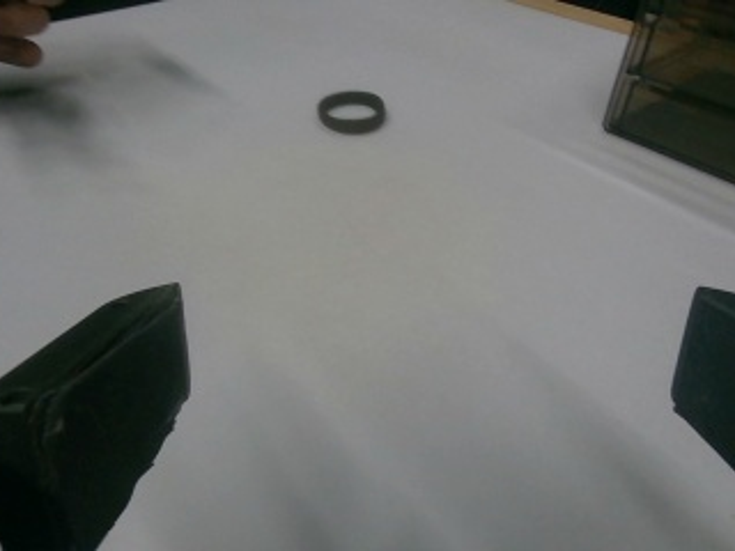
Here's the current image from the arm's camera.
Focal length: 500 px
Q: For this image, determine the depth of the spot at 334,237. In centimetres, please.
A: 24.1 cm
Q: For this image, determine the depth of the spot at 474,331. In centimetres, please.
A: 19.6 cm
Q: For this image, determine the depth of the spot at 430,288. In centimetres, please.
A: 21.4 cm
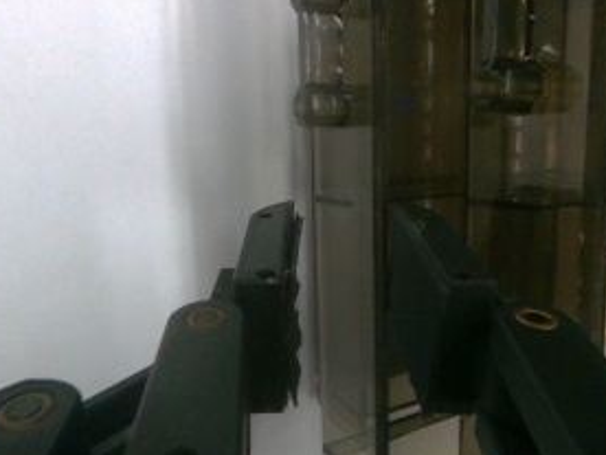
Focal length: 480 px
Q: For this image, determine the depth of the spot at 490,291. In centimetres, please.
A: 7.4 cm
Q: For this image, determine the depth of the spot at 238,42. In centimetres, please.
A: 15.3 cm
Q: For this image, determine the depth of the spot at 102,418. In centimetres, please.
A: 6.4 cm
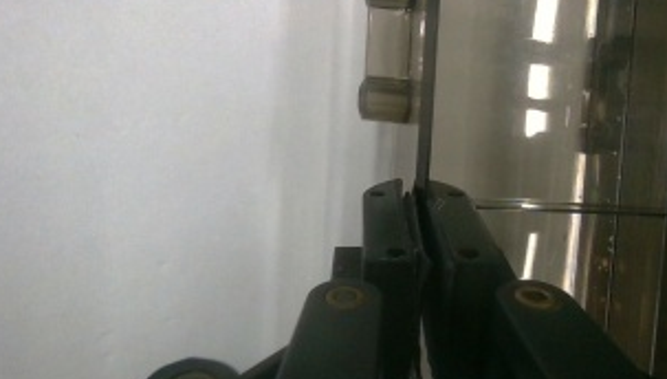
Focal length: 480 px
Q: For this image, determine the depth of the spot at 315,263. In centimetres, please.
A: 15.0 cm
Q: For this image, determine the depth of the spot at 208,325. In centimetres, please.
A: 14.5 cm
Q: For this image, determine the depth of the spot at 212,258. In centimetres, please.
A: 14.5 cm
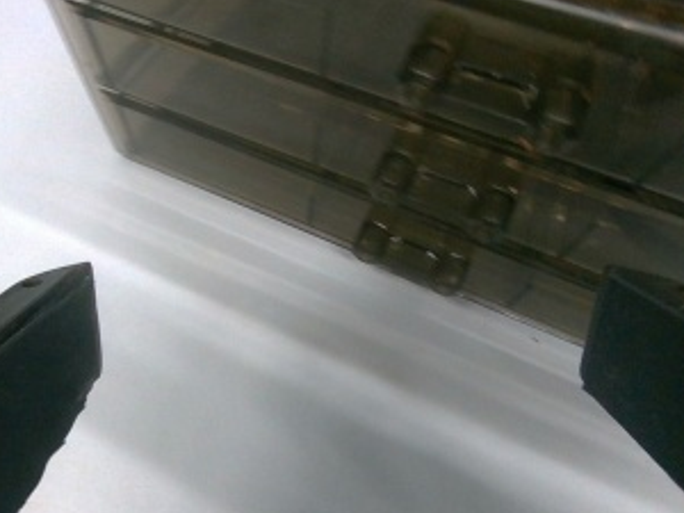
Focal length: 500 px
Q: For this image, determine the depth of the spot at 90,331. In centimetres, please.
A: 8.0 cm
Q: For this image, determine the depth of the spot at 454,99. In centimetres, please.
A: 10.1 cm
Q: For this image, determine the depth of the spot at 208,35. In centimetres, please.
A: 12.1 cm
